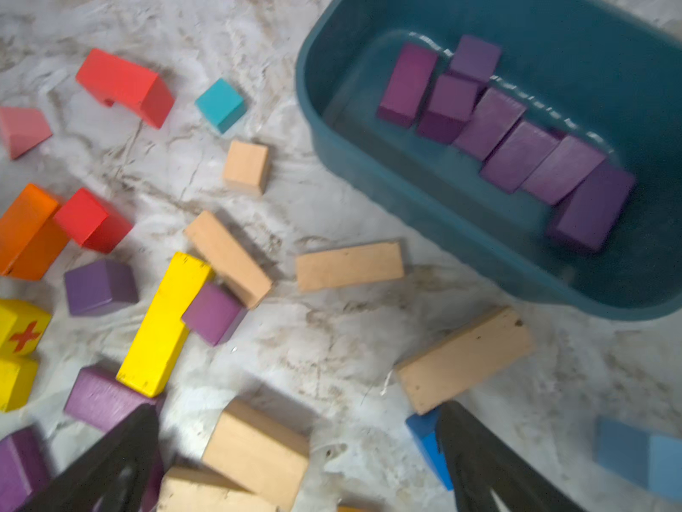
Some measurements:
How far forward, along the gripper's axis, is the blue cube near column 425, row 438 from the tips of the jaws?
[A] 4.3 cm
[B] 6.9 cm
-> [A]
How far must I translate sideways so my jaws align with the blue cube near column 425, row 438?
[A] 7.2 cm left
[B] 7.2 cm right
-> [B]
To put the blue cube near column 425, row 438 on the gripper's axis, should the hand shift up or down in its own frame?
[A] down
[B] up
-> [A]
